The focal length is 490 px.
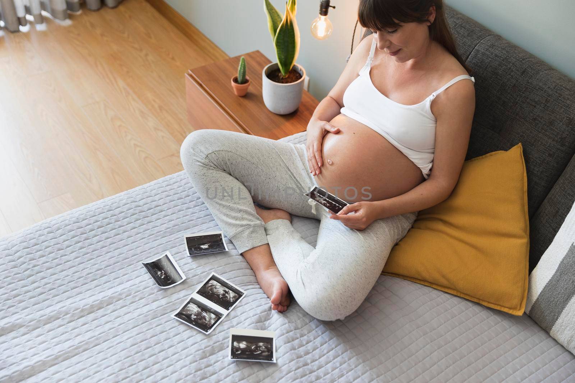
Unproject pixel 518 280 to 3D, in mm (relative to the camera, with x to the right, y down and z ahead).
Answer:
(604, 233, 1289)

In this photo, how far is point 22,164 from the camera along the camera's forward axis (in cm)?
213

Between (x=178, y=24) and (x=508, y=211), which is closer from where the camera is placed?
(x=508, y=211)

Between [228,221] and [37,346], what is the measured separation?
0.57 meters

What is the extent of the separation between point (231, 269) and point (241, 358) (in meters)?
0.28

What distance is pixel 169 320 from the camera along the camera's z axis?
1.23m

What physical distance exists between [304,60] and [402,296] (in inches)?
54.4

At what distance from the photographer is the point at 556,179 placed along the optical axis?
4.37 feet

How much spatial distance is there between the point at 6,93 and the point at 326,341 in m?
2.15

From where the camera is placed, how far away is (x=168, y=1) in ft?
10.5

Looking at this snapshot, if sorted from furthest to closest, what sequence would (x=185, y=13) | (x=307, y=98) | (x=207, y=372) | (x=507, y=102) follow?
(x=185, y=13) > (x=307, y=98) > (x=507, y=102) > (x=207, y=372)

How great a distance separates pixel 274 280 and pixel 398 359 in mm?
372

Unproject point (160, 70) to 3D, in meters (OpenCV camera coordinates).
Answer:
(-0.71, -0.68, 2.76)

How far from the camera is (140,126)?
2.39 m

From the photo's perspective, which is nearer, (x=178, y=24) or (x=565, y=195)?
(x=565, y=195)

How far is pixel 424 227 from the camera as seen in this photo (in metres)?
1.46

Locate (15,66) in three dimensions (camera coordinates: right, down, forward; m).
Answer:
(-1.47, -0.68, 2.66)

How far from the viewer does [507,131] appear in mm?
1389

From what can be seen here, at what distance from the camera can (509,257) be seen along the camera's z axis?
130 centimetres

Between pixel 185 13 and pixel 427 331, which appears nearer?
pixel 427 331

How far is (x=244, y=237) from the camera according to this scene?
1416 mm

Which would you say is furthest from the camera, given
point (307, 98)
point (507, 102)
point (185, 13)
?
point (185, 13)

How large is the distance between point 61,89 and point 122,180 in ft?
2.61
